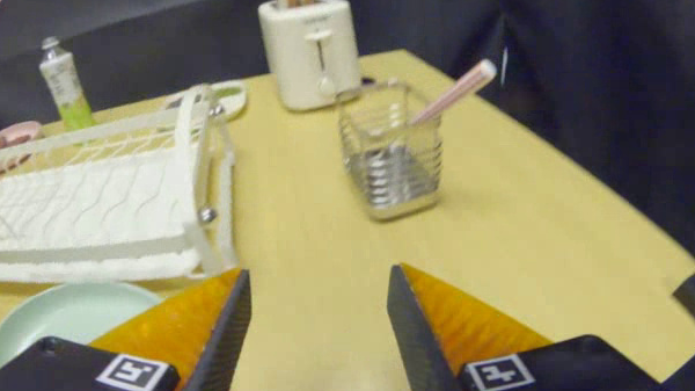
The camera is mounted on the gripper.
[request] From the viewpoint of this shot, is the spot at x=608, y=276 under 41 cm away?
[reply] yes
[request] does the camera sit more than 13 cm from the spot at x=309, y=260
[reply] yes
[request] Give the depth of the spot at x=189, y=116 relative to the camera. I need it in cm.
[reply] 26.6
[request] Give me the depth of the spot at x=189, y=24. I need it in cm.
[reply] 64.4
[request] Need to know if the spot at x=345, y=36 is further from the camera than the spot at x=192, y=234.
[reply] yes
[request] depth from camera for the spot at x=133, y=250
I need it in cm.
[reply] 21.9
